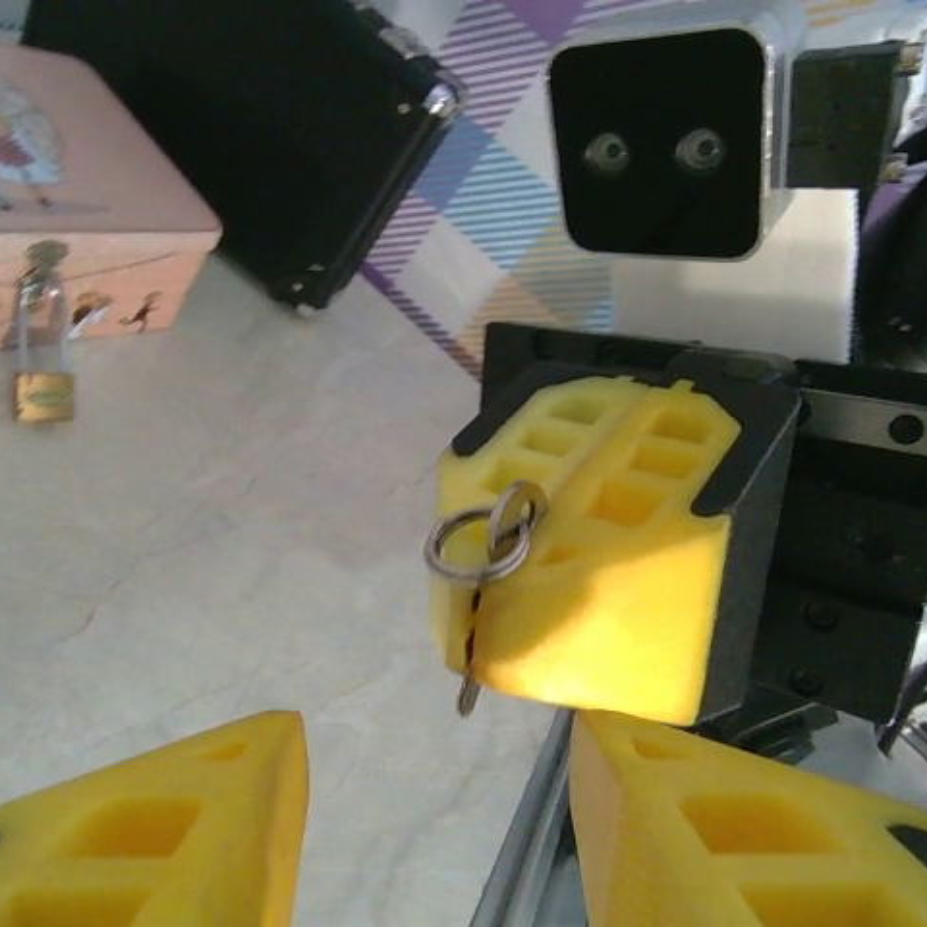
Operator: For someone facing the lens head-on, which arm, right or left, could reach the pink tin near (0, 184) without crossing their body?
Robot: Right
Operator: To move the pink tin near (0, 184) farther from the middle of the picture, which way would it have to go, left or right?
Robot: Left
